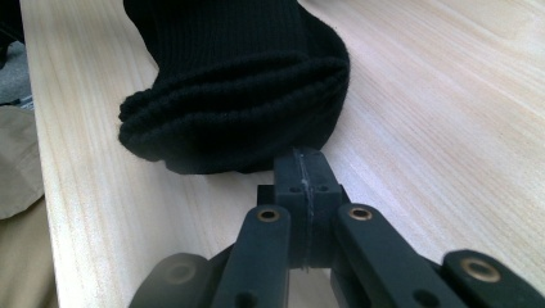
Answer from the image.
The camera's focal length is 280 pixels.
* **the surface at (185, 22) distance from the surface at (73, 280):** 0.111 m
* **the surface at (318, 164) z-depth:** 0.086 m
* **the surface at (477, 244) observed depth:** 0.094 m
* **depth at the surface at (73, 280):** 0.105 m
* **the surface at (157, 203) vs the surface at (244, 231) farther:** the surface at (157, 203)
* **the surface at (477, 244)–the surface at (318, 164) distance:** 0.062 m
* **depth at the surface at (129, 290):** 0.100 m
